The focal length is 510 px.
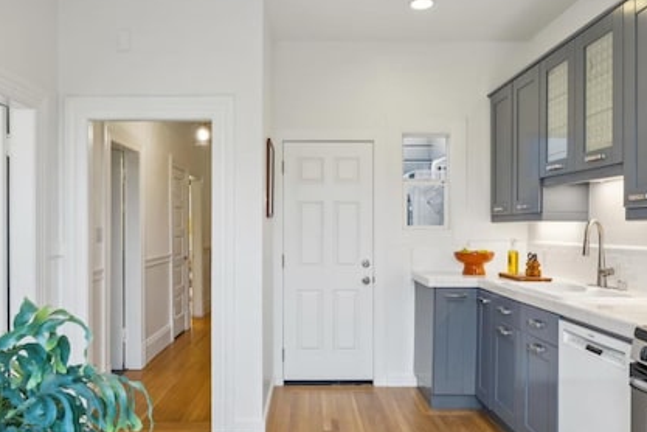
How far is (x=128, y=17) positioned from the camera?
3.33 metres

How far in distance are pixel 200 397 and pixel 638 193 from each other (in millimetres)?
3285

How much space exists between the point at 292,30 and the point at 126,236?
243 cm

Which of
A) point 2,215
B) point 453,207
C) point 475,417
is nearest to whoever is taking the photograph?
point 2,215

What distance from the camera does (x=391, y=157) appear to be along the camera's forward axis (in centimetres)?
425

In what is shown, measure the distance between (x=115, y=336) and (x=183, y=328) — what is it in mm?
1759

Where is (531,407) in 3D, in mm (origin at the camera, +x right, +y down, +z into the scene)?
(1137, 1047, 2735)

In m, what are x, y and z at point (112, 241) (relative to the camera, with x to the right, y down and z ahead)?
(-1.89, 0.23, 4.68)

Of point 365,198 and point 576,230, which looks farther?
point 365,198

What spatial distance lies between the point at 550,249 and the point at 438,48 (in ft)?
6.08

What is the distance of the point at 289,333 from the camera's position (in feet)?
13.8

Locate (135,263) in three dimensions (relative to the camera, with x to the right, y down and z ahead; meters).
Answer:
(-1.74, 0.45, 4.83)

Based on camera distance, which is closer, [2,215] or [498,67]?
[2,215]

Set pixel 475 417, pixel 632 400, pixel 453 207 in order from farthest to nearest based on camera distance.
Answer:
1. pixel 453 207
2. pixel 475 417
3. pixel 632 400

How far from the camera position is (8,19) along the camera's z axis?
2795 millimetres

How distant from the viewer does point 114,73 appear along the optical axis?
131 inches

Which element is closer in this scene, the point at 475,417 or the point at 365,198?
the point at 475,417

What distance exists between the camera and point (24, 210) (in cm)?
300

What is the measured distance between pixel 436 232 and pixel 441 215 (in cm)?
16

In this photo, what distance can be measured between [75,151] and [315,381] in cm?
249

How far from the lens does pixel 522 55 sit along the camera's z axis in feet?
13.9

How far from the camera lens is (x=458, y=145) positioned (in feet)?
13.9

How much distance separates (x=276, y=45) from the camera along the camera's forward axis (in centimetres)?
428
